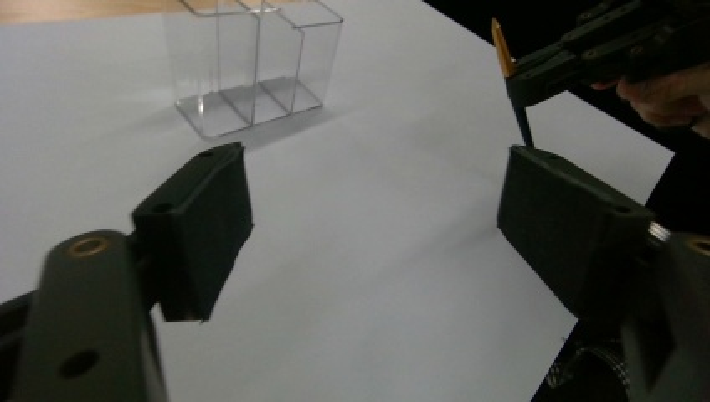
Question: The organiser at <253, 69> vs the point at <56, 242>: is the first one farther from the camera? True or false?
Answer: True

